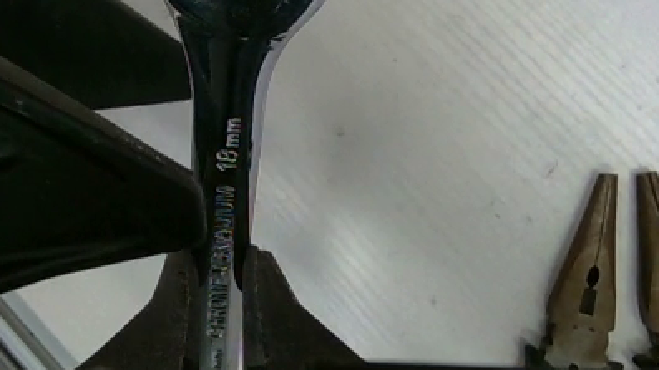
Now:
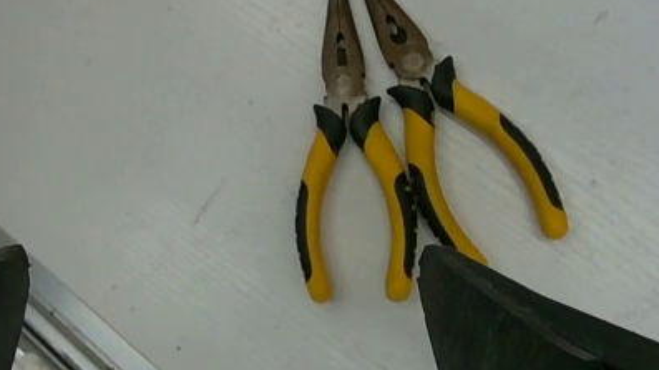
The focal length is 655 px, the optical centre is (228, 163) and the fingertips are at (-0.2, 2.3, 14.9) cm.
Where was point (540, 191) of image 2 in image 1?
out of view
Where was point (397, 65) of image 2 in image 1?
out of view
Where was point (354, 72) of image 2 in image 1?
[600, 326]
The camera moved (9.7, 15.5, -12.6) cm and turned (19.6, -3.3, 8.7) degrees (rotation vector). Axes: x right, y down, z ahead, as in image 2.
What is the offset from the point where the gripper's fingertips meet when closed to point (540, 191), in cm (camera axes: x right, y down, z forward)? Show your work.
Match in image 1: out of view, so can't triangulate
Depth by eye: about 28.4 cm
Right of the camera = (x - centre x) * depth / focal length = (540 - 228) * 28.4 / 655 = 13.5 cm
Down from the camera = (y - centre y) * depth / focal length = (191 - 163) * 28.4 / 655 = 1.2 cm
From the fingertips = (right, down, depth) - fingertips = (13.5, 1.2, 28.4) - (-0.2, 2.3, 14.9) = (13.7, -1.1, 13.5) cm
Would closing now pinch that exact spot? no
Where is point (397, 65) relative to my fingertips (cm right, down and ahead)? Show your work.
Match in image 1: out of view, so can't triangulate
Depth by eye: about 31.4 cm
Right of the camera = (x - centre x) * depth / focal length = (397 - 228) * 31.4 / 655 = 8.1 cm
Down from the camera = (y - centre y) * depth / focal length = (65 - 163) * 31.4 / 655 = -4.7 cm
From the fingertips = (right, down, depth) - fingertips = (8.1, -4.7, 31.4) - (-0.2, 2.3, 14.9) = (8.3, -7.0, 16.5) cm
Would closing now pinch that exact spot? no
